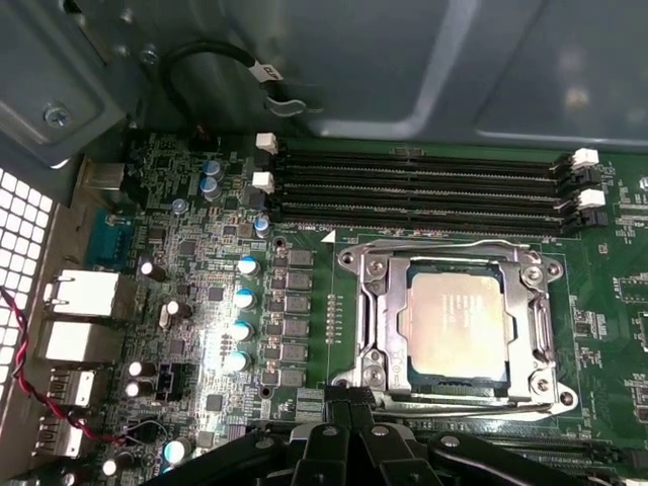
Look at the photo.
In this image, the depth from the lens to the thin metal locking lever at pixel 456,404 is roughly seven inches.
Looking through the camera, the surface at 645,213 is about eight inches away.
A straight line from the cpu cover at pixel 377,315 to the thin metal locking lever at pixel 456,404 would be two inches long.
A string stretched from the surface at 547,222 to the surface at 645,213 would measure two inches.
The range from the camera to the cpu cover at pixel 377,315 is seven inches.
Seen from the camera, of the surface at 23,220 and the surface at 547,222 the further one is the surface at 547,222.
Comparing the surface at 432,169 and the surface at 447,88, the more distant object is the surface at 432,169.
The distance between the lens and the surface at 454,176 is eight inches.
